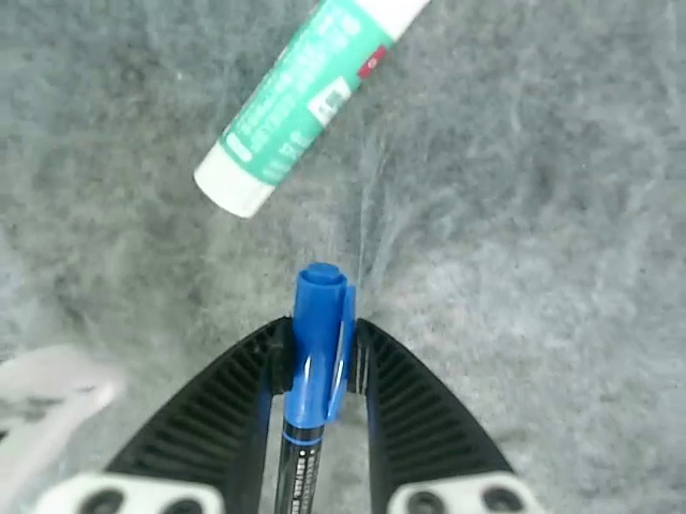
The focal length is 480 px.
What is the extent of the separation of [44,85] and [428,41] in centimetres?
10.8

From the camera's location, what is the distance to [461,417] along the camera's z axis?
95 millimetres

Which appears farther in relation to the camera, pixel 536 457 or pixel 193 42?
pixel 536 457

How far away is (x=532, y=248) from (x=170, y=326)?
0.119m

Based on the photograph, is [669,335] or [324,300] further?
[669,335]

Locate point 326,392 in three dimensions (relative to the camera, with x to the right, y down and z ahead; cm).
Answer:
(-0.7, 3.6, 13.0)

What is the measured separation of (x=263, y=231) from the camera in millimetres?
149

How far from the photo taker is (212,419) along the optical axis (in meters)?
0.094

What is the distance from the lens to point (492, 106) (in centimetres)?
13.3

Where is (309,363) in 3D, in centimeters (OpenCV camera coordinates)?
(-1.2, 2.8, 12.7)

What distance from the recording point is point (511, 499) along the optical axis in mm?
75

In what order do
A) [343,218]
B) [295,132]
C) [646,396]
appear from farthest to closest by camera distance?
1. [646,396]
2. [343,218]
3. [295,132]

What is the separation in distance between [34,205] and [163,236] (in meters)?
0.041

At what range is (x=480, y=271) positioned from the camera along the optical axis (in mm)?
151

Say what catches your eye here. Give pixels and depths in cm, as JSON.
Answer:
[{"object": "blue pen", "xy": [318, 369], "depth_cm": 12.7}, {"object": "green-and-white glue stick", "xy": [301, 107], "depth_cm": 11.7}]

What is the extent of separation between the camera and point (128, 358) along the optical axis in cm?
16.7

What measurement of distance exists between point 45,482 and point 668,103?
0.824 feet

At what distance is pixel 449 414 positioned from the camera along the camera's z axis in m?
0.096
